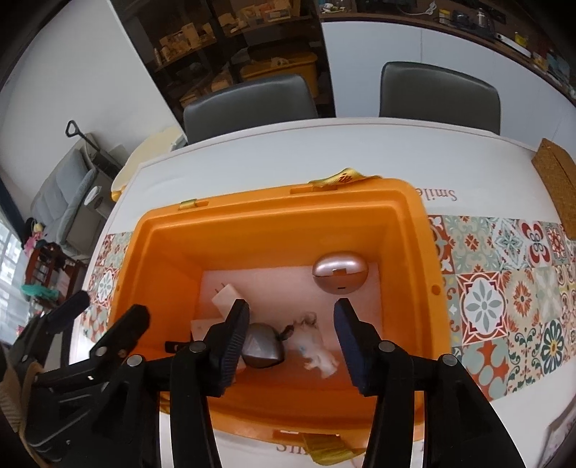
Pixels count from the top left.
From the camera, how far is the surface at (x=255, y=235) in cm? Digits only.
22.5
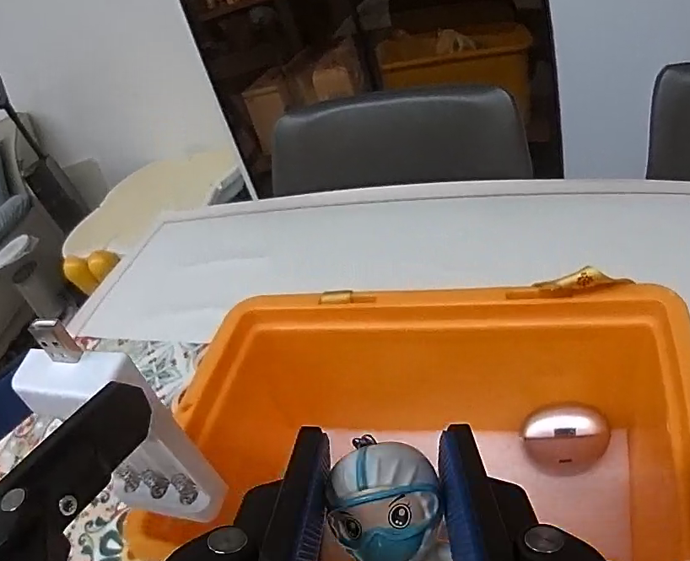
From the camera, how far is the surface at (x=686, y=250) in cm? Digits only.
47.0
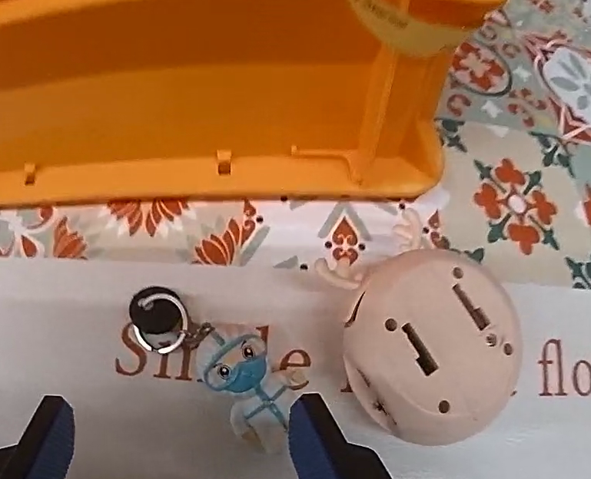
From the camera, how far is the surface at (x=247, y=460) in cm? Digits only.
16.6
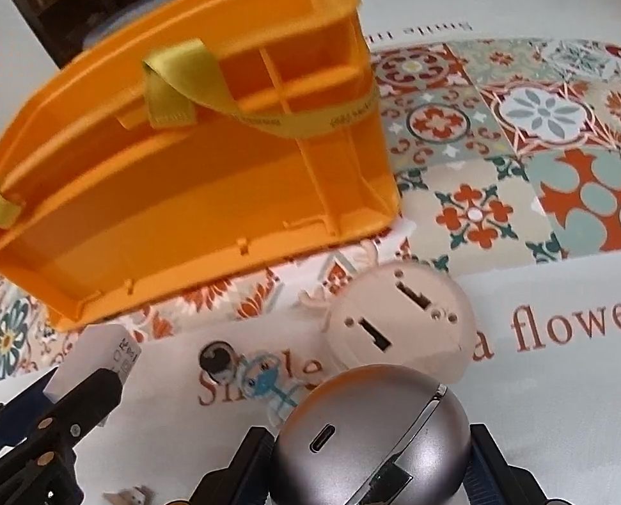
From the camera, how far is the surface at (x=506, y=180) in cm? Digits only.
24.4
